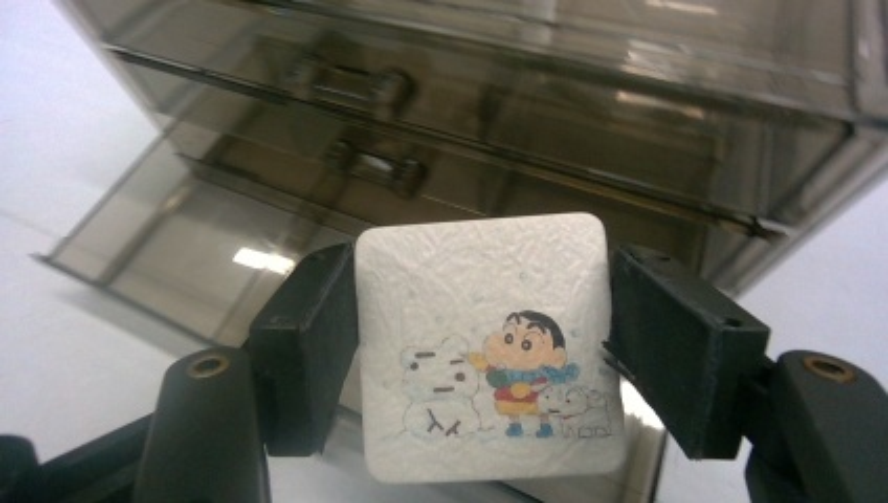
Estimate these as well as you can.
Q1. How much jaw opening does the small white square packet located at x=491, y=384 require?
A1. 0.045 m.

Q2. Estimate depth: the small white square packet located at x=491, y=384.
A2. 0.085 m.

